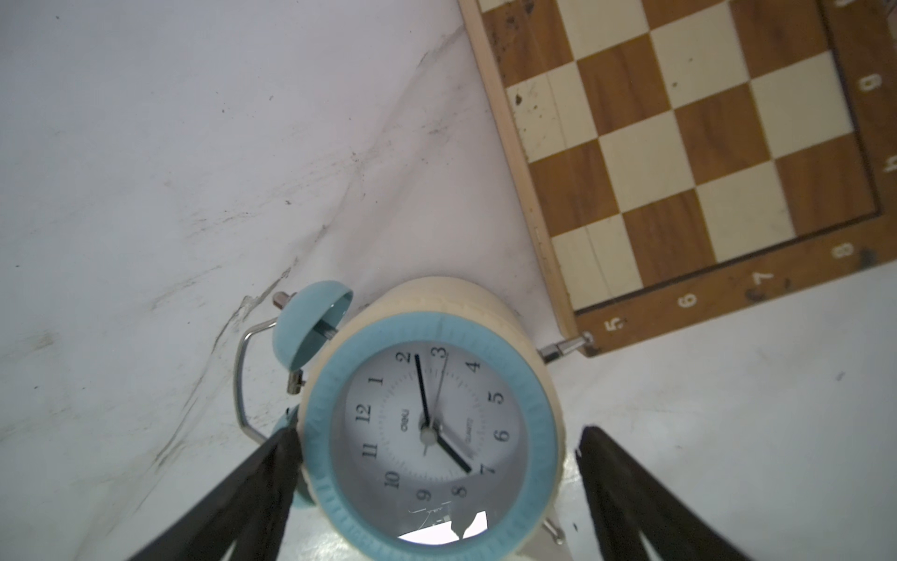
Which way and how far, horizontally and vertically, to line the fingers up with the chessboard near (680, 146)? A rough figure will do.
right by 9 cm; up by 7 cm
Along the gripper's forward direction, how far do the fingertips have left to the chessboard? A rough figure will do.
around 6 cm
How much distance separates the camera from the alarm clock? A rough figure will do.
around 10 cm
